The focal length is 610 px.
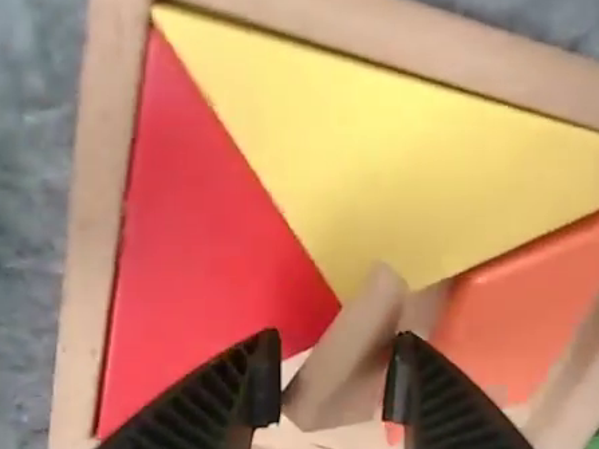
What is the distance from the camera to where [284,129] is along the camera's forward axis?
113 millimetres

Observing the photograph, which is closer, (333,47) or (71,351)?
(333,47)

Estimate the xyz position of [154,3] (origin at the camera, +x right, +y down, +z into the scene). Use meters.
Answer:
(-0.025, -0.038, 0.107)

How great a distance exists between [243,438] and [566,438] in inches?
3.24

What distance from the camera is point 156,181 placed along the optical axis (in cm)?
12.1

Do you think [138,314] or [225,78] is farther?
[138,314]

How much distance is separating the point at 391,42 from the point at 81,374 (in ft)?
0.33

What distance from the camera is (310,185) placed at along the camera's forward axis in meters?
0.12

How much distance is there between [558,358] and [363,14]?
87 millimetres

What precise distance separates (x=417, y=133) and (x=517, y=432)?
5.4 centimetres

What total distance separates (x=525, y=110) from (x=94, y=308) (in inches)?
3.82

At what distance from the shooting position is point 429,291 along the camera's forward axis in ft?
0.43

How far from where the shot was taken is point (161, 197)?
123 mm

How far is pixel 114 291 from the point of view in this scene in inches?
5.25

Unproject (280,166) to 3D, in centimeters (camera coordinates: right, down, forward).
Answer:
(-0.4, -1.1, 11.7)

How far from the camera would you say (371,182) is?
117mm

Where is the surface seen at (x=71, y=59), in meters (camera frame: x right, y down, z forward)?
(-0.043, -0.031, 0.118)

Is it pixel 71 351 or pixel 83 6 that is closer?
pixel 83 6

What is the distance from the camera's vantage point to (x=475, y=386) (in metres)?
0.10

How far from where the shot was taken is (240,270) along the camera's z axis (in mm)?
129

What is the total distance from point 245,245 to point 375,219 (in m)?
0.03
